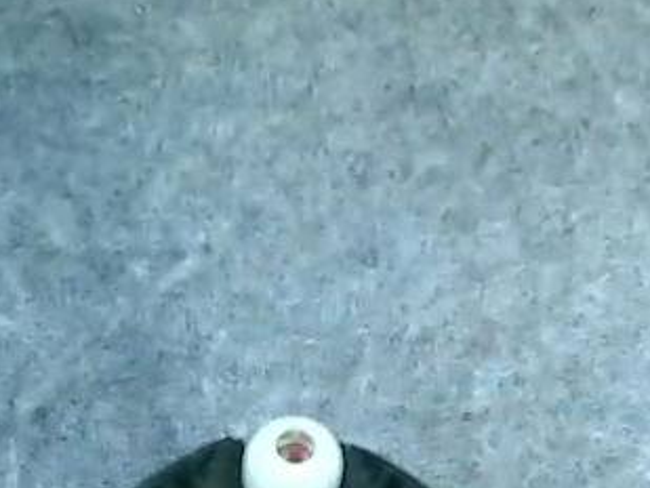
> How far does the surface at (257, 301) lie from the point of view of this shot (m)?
0.196 m
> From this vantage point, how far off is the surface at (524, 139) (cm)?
18.4 cm
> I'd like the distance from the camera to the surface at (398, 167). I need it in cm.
18.8 cm
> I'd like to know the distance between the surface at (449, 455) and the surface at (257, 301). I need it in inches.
2.1 in
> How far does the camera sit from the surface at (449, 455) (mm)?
201 mm
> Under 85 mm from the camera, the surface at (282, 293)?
no
